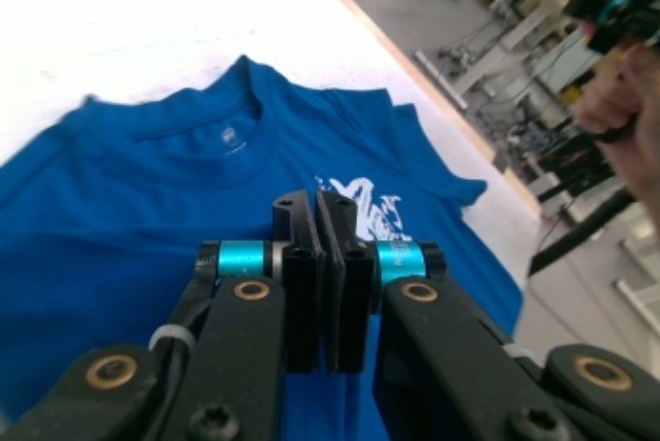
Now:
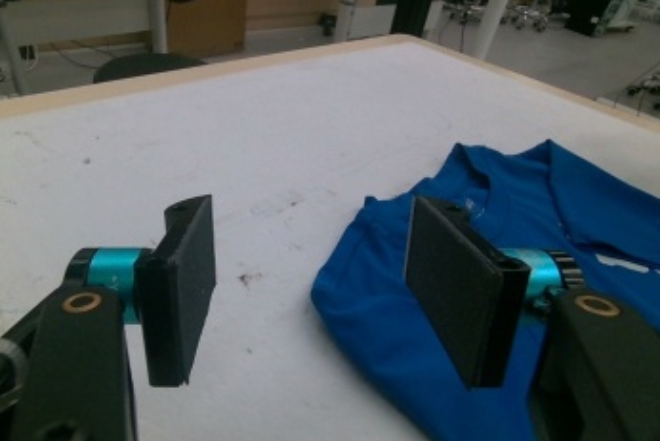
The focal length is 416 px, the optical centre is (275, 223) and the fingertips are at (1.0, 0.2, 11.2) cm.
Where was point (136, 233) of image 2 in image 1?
out of view
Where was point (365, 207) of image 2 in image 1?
[81, 108]
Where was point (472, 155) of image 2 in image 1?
[255, 75]
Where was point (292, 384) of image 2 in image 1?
out of view
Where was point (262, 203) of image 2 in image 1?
out of view
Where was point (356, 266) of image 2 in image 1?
[33, 193]
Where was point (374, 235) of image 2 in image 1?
[76, 153]
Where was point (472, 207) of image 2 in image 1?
[229, 139]
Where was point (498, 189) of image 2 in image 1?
[269, 124]
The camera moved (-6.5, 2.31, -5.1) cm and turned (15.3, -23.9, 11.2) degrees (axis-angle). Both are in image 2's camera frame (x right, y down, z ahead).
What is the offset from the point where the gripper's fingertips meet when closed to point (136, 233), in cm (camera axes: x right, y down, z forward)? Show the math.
Same point in image 1: out of view, so can't triangulate
Depth ≈ 24.3 cm
Right of the camera = (x - centre x) * depth / focal length = (136 - 275) * 24.3 / 416 = -8.1 cm
Down from the camera = (y - centre y) * depth / focal length = (233 - 223) * 24.3 / 416 = 0.6 cm
From the fingertips = (right, down, depth) - fingertips = (-8.1, 0.6, 24.3) - (1.0, 0.2, 11.2) = (-9.1, 0.4, 13.1) cm
Would the fingertips close on that exact spot? no
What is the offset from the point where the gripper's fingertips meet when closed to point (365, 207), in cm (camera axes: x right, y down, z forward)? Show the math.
Same point in image 1: (81, 108)
Lens distortion: small
Corrected for the turn = (81, 108) rotated by (-15.3, 23.9, -11.2) degrees = (264, 247)
Shift in x = 264 - 365 = -101 px
Pixels from centre = 264 - 275 = -11 px
Depth = (focal length * move right - pixels from centre * move ahead) / shift = (416 * (-6.5) - (-11) * (-5.1)) / (-101) = (-2704 - 56.1) / (-101) = -2760.1 / (-101) = 27.3 cm
Right of the camera = (x - centre x) * depth / focal length = (365 - 275) * 27.3 / 416 = 5.9 cm
Down from the camera = (y - centre y) * depth / focal length = (207 - 223) * 27.3 / 416 = -1.1 cm
From the fingertips = (right, down, depth) - fingertips = (5.9, -1.1, 27.3) - (1.0, 0.2, 11.2) = (4.9, -1.3, 16.1) cm
Would the fingertips close on that exact spot? no
